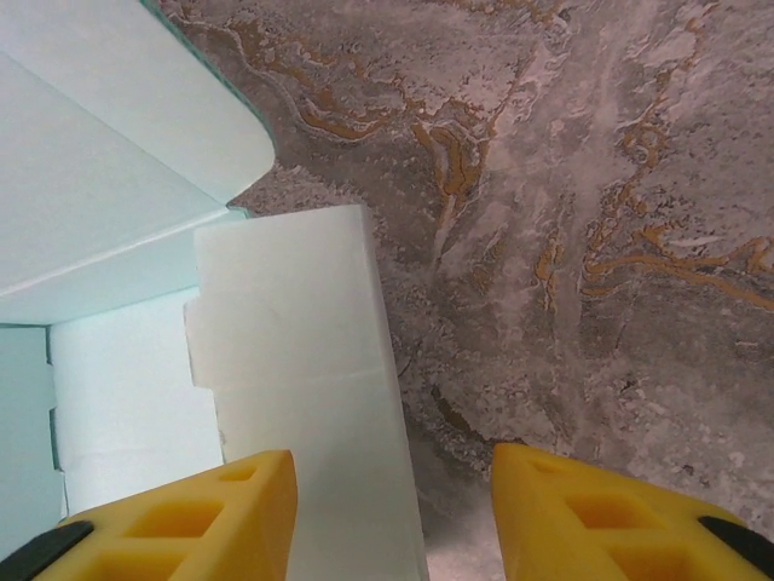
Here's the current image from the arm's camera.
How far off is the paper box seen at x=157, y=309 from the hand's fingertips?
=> Around 127 mm to the paper box seen at x=157, y=309.
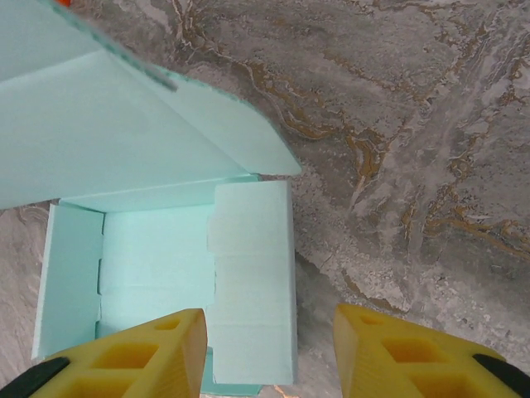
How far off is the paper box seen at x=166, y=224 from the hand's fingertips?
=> Around 158 mm to the paper box seen at x=166, y=224.
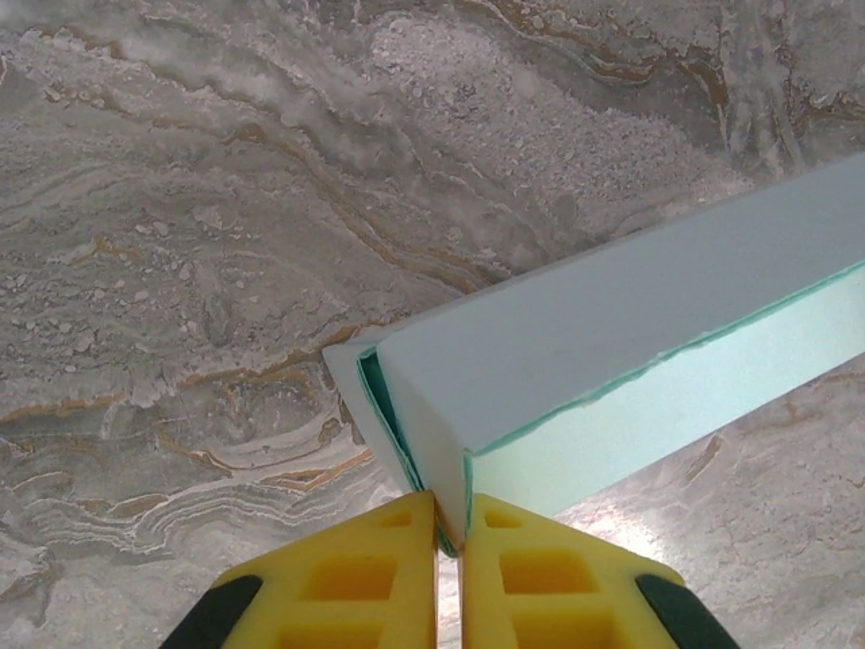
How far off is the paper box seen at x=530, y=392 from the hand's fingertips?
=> Around 28 mm to the paper box seen at x=530, y=392.
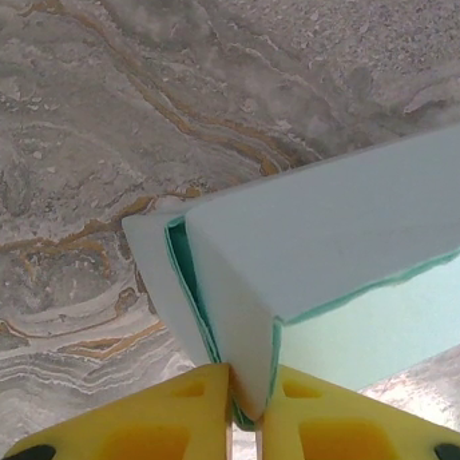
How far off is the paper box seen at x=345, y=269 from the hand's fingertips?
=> Around 32 mm to the paper box seen at x=345, y=269.
